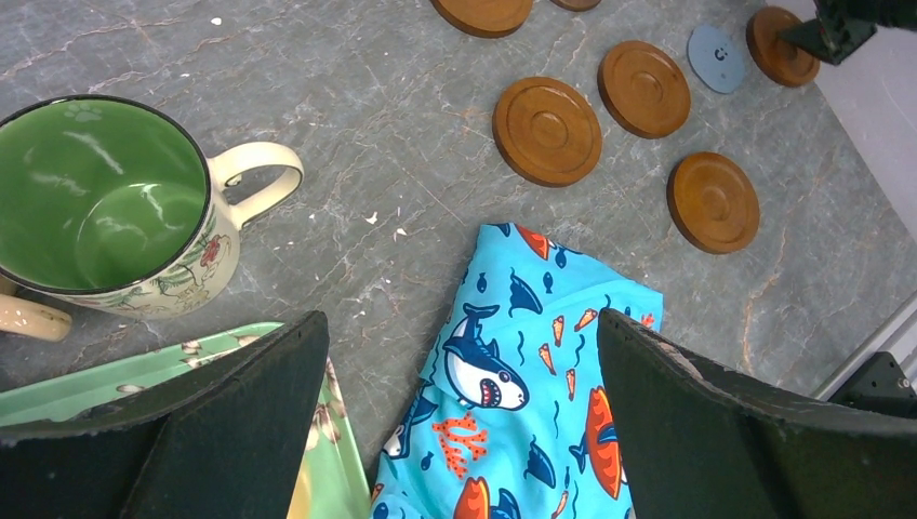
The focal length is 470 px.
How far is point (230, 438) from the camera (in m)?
0.087
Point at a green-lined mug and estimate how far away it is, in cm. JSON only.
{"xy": [122, 224], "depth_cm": 31.2}
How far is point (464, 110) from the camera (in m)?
0.424
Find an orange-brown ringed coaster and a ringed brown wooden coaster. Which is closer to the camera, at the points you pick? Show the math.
Orange-brown ringed coaster: at (645, 91), depth ≈ 49.0 cm
Ringed brown wooden coaster: at (545, 121), depth ≈ 44.0 cm
Compare the depths: 44.0 < 49.0
Closer: ringed brown wooden coaster
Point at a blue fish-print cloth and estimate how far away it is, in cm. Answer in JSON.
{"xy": [501, 449], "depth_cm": 33.3}
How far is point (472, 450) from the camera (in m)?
0.329
